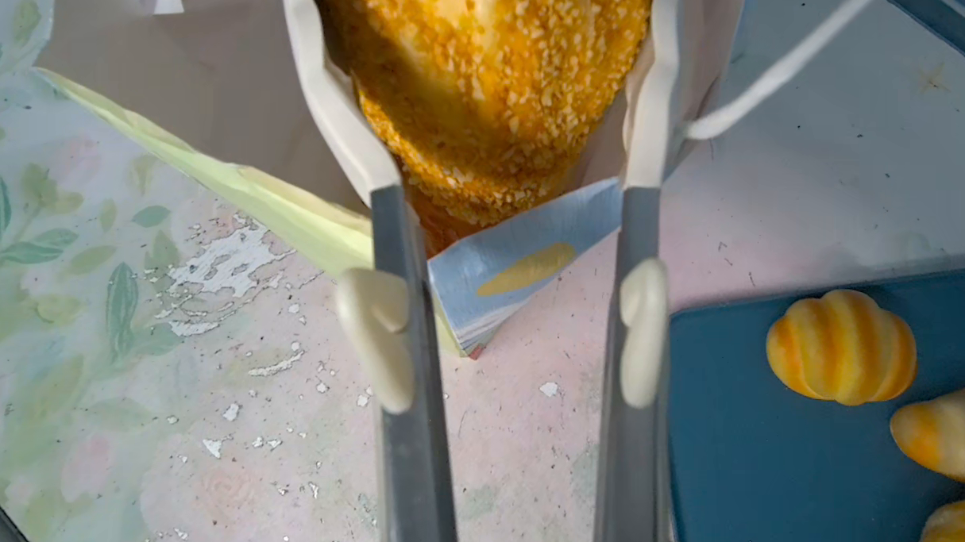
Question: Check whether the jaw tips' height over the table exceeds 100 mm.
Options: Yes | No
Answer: Yes

